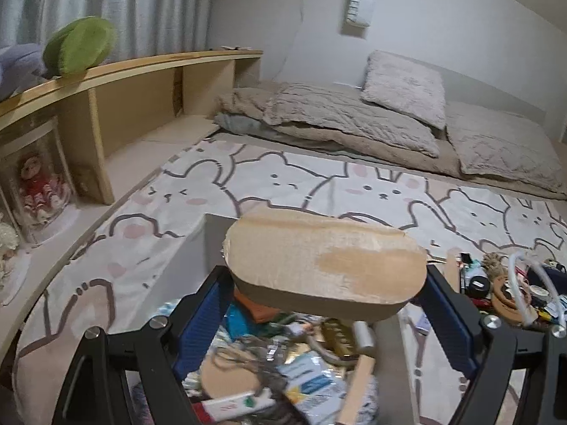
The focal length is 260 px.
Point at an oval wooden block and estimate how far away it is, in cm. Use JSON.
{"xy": [325, 263], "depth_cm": 9.8}
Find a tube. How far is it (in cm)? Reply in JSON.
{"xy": [236, 407], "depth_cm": 17.2}
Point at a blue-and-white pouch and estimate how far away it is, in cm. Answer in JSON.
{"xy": [316, 385], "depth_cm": 21.6}
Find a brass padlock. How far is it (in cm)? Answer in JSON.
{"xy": [341, 336], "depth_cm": 28.5}
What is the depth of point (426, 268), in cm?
10.3
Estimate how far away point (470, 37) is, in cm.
99.3
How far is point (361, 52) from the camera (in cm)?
112.6
